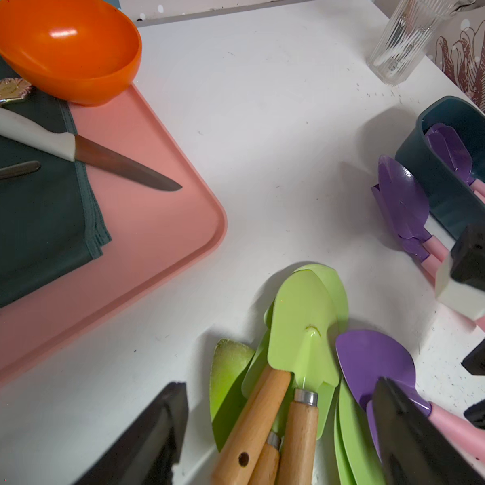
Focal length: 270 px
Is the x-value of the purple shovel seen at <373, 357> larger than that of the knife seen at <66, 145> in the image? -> Yes.
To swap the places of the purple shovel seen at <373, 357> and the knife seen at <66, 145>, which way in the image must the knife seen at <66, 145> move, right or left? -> Right.
